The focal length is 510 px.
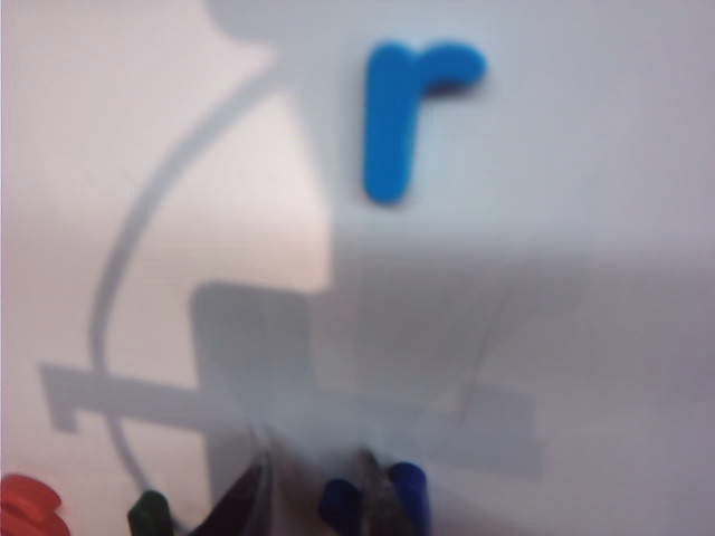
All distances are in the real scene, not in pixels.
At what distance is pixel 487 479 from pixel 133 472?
77 millimetres

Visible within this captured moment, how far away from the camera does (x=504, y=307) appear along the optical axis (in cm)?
8.3

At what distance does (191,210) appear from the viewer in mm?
88

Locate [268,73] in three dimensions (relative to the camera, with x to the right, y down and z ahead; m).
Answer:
(-0.014, -0.029, 0.077)

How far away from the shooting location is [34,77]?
0.09 metres

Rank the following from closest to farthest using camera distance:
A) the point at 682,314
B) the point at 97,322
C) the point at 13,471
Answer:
1. the point at 682,314
2. the point at 97,322
3. the point at 13,471

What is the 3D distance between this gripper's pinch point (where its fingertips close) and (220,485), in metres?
0.03

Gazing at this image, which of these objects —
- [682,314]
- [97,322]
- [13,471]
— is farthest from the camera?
[13,471]

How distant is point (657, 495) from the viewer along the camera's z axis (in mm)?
91

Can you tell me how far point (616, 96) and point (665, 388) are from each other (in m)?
0.05

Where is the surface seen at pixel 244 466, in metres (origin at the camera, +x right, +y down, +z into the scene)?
(-0.025, 0.042, 0.107)

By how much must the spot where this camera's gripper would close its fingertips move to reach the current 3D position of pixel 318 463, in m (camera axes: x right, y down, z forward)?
(0.000, 0.003, 0.007)

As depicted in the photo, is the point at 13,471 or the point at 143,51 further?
the point at 13,471

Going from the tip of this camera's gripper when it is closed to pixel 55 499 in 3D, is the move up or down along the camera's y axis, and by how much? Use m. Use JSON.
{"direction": "down", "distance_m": 0.019}

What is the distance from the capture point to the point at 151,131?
8.4 centimetres

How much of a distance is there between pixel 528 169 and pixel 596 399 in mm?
41

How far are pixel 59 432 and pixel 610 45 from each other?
0.426ft

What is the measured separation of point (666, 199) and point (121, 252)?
0.09m

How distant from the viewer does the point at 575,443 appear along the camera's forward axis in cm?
9.0

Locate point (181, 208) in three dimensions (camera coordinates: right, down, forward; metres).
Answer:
(-0.032, -0.010, 0.088)

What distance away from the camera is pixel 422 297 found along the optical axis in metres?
0.09

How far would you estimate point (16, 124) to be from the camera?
8.8cm

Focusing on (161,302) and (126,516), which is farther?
(126,516)

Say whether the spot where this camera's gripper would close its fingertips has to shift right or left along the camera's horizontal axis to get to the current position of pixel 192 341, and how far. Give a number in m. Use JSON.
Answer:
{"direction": "left", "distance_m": 0.024}

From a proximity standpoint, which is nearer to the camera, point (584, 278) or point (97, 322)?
point (584, 278)

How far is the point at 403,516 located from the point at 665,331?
0.164 ft

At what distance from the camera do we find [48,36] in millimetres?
82
